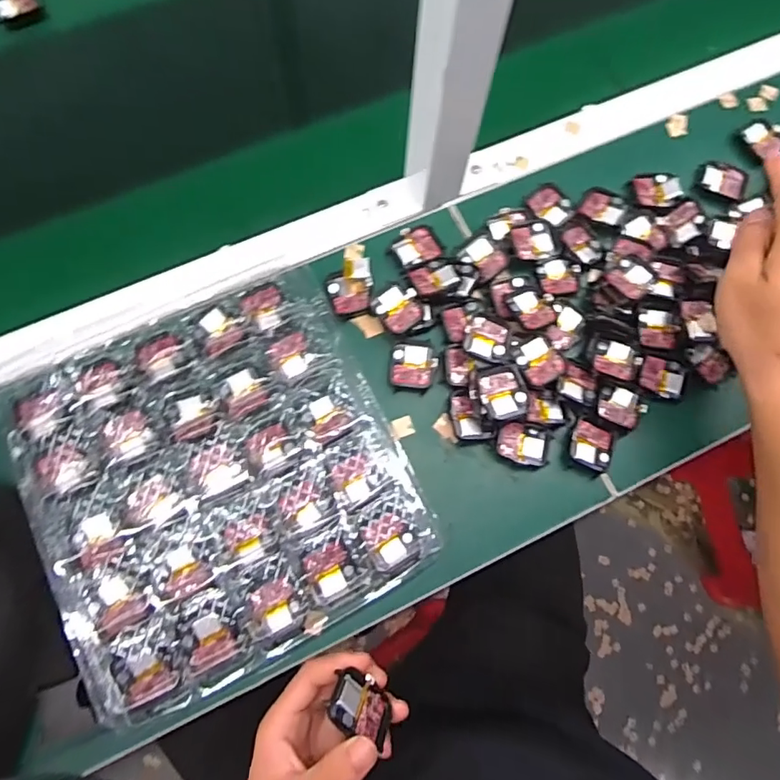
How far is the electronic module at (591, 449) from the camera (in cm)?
42.8
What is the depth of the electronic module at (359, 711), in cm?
33.0
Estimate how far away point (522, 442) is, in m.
0.42
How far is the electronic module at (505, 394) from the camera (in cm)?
42.3
